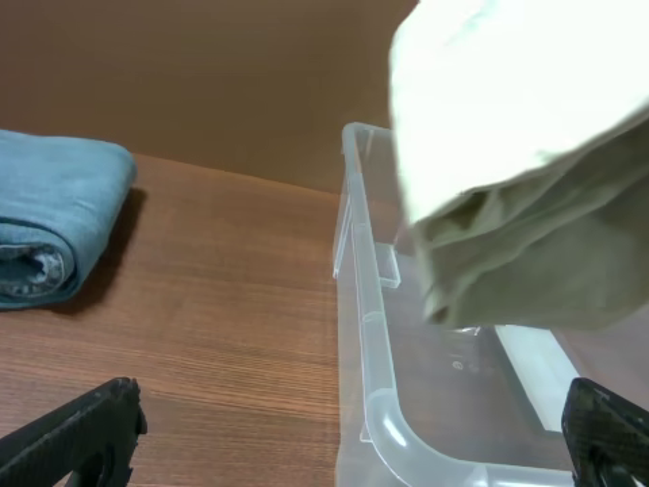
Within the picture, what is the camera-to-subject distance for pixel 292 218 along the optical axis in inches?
20.84

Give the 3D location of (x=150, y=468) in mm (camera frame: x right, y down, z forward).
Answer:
(-95, 123, 246)

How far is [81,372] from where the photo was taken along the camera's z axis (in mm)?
291

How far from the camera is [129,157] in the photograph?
1.550 feet

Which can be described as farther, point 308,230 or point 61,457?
point 308,230

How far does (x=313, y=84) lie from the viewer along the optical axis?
1.772 ft

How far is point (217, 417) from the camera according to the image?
28.2 cm

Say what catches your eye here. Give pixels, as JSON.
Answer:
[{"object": "cream cloth", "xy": [571, 177]}]

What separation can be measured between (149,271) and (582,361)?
406mm

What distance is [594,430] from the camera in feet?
0.262

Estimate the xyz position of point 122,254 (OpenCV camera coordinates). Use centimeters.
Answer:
(-18.0, 1.0, 40.5)

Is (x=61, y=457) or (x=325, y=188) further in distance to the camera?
(x=325, y=188)

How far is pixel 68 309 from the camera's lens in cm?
33.6

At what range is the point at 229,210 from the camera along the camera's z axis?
51.4 cm

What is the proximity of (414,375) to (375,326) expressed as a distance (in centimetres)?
17.2

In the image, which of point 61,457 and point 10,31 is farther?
point 10,31

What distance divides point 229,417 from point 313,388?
2.43 inches

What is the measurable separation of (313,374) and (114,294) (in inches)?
6.72
